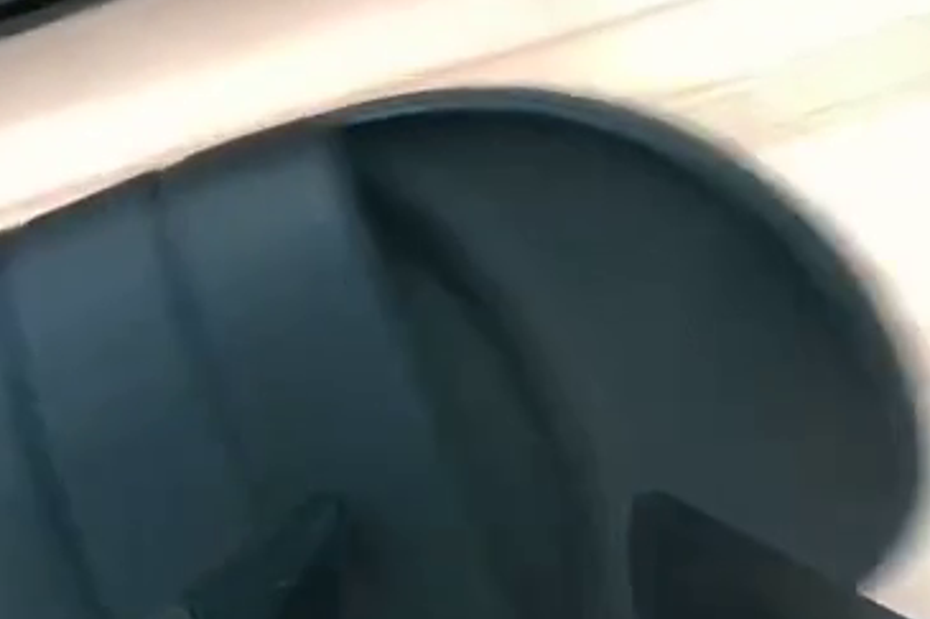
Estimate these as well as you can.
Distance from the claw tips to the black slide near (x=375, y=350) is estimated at 3 cm.
